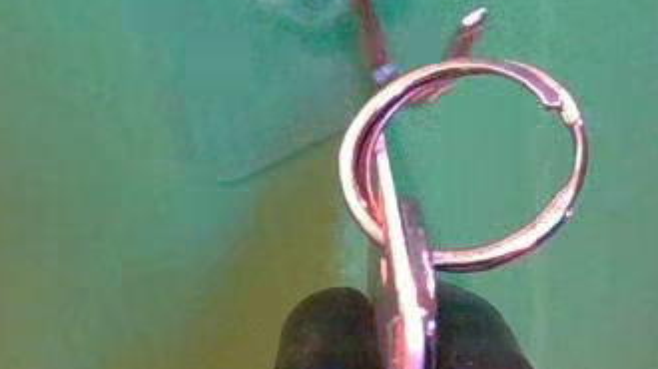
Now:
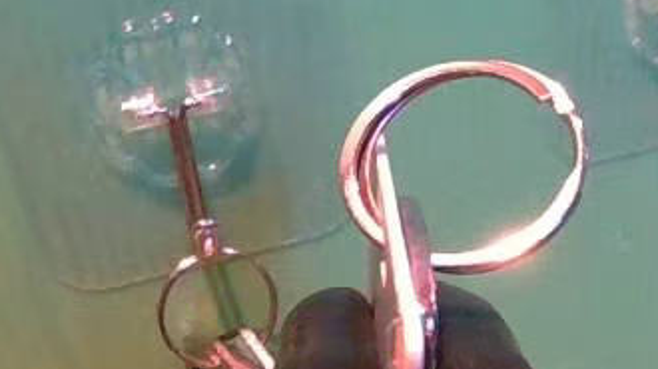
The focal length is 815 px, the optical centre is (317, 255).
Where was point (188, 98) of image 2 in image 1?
moved
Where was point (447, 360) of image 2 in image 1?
on the gripper
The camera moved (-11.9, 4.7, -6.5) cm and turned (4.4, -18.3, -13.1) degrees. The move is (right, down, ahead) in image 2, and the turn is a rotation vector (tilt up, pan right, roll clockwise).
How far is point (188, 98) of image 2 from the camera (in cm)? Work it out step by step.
Same point in image 1: it moved, so can't triangulate
Depth by eye ≈ 13.0 cm
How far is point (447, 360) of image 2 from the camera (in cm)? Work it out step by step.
Same point in image 1: it moves with the camera, so can't triangulate
Depth by eye ≈ 7.5 cm
